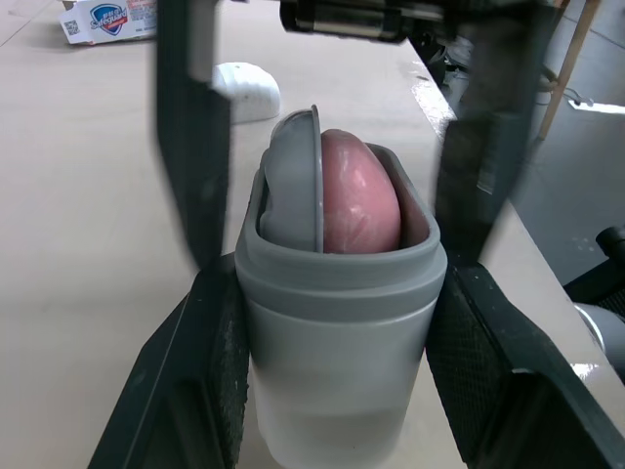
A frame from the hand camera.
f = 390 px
### Of the two, the surface at (113, 32) and the surface at (254, 275), which one is farther back? Answer in a sentence.
Of the surface at (113, 32) and the surface at (254, 275), the one sitting further away is the surface at (113, 32).

### How far is the lid seen at (294, 180) from where the picture was taken? Answer in a sentence.
Seen from the camera, the lid seen at (294, 180) lies at a depth of 7 cm.

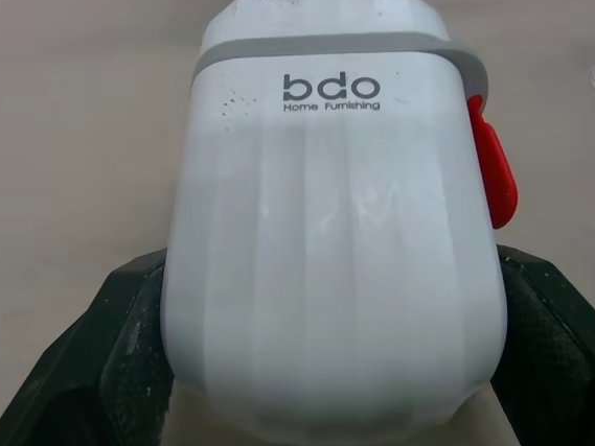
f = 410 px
### How far is the shut white plastic soap case seen at (335, 240) from where the picture was taken? Answer in a sentence.
Seen from the camera, the shut white plastic soap case seen at (335, 240) lies at a depth of 7 cm.

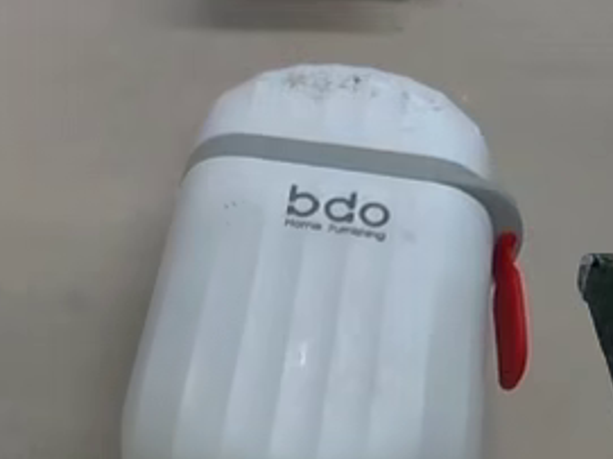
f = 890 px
### How far is the surface at (476, 188) from where the picture was taken? Answer in a sentence.
Seen from the camera, the surface at (476, 188) lies at a depth of 18 cm.

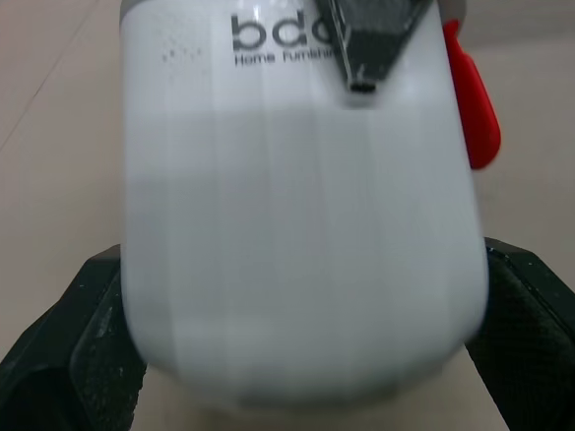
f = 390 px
### How far is the case seen at (305, 230) from where the picture was taken? Answer in a sentence.
Seen from the camera, the case seen at (305, 230) lies at a depth of 6 cm.

